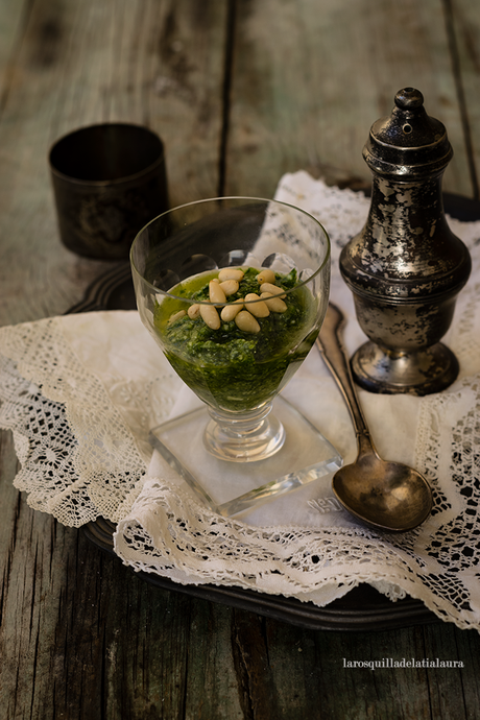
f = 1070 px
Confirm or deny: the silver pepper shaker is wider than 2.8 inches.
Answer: No
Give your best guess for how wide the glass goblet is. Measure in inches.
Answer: 3.2 inches
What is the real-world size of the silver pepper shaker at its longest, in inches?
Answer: 5.3 inches
